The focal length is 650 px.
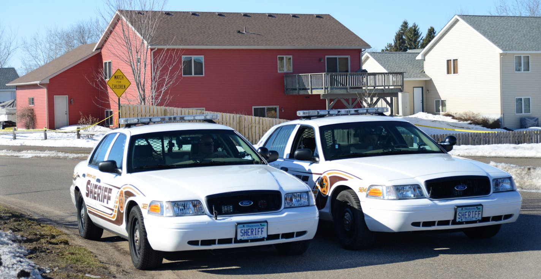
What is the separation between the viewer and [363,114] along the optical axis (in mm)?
10430

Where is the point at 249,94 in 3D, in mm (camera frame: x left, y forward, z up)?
(1267, 38344, 2669)

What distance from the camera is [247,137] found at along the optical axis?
29.6 meters

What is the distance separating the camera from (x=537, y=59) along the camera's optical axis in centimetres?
4188

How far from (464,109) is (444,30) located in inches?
226

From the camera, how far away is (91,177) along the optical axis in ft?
28.1

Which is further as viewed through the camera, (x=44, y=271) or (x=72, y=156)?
(x=72, y=156)

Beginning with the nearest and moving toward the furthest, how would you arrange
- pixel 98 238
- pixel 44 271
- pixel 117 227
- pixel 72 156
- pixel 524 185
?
pixel 44 271, pixel 117 227, pixel 98 238, pixel 524 185, pixel 72 156

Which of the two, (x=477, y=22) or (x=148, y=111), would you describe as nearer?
(x=148, y=111)

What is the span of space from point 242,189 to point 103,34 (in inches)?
1382

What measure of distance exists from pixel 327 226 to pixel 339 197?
1.74 metres

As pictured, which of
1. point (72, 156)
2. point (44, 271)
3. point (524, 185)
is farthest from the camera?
point (72, 156)

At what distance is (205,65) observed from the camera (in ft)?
123

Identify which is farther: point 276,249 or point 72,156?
point 72,156

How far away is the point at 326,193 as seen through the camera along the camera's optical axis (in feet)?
27.0

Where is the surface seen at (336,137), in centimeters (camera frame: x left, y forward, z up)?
(-90, 890, 3)

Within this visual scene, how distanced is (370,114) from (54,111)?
3459cm

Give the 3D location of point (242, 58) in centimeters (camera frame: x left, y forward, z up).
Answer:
(166, 3819, 478)

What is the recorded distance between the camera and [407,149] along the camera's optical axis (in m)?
8.88

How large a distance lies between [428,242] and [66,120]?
37209 millimetres

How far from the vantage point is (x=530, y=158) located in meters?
20.0

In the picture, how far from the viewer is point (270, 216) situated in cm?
663

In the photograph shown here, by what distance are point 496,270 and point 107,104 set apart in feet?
123
